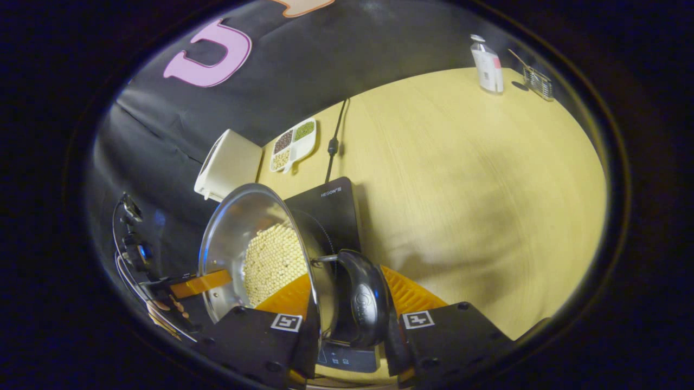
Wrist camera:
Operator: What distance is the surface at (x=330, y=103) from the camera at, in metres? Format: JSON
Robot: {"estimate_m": 0.414}
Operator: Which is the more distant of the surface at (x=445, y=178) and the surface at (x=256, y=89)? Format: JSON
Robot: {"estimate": "surface at (x=256, y=89)"}
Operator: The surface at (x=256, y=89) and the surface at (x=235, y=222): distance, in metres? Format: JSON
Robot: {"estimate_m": 0.389}
